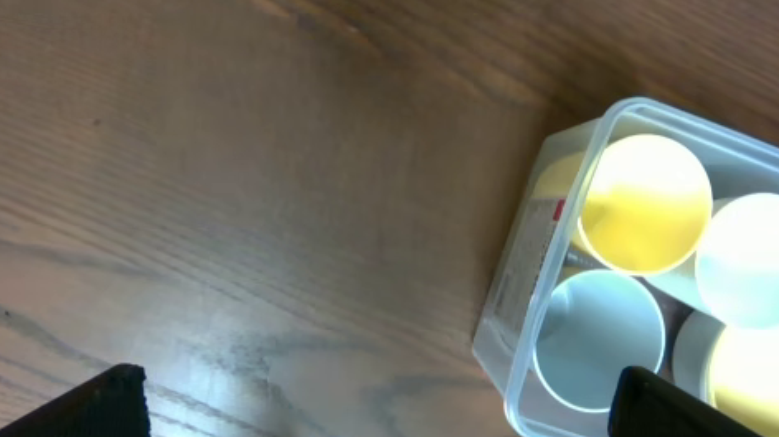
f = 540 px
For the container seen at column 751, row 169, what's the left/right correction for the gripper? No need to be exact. right: 8 in
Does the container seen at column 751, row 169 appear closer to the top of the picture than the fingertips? yes
